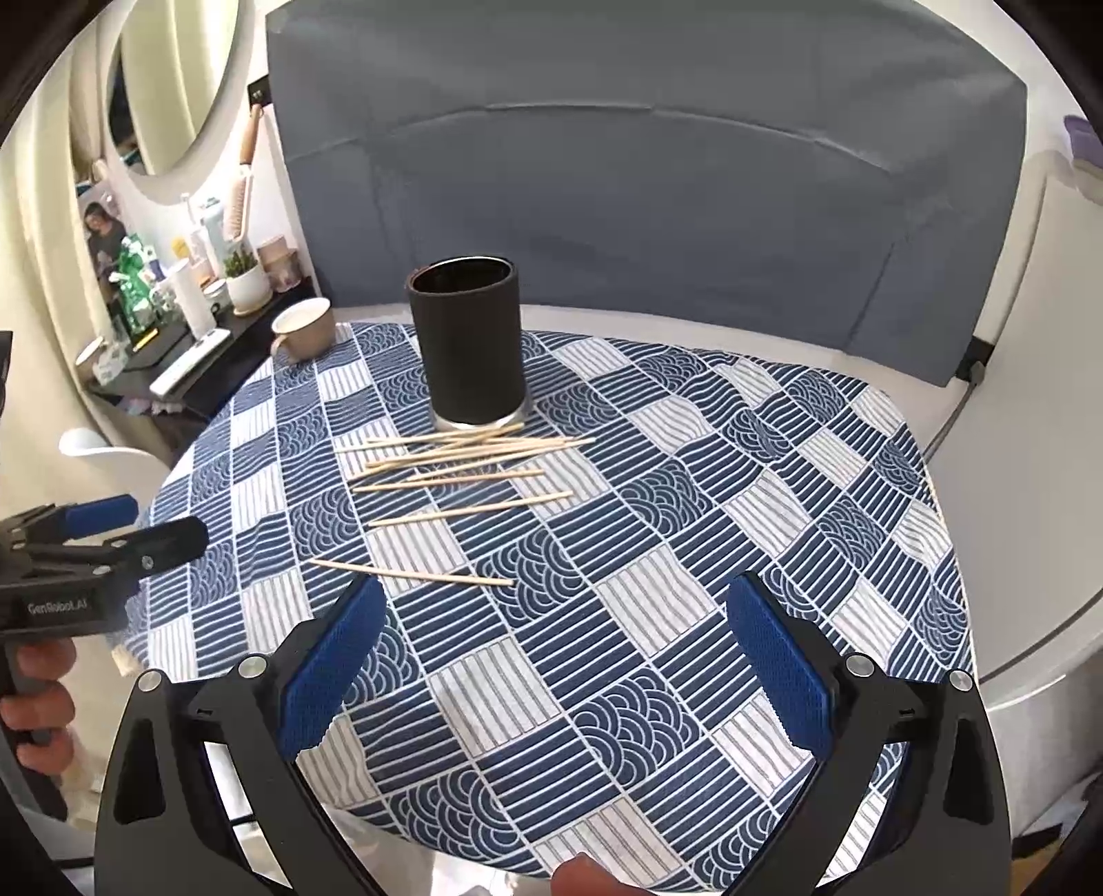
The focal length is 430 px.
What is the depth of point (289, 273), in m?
0.609
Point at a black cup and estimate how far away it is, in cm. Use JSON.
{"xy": [465, 303], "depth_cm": 33.8}
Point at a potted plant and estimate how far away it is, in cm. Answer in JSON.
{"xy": [247, 281], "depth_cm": 54.1}
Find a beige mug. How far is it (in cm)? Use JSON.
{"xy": [304, 331], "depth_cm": 52.1}
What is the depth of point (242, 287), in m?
0.540
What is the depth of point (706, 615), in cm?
30.5
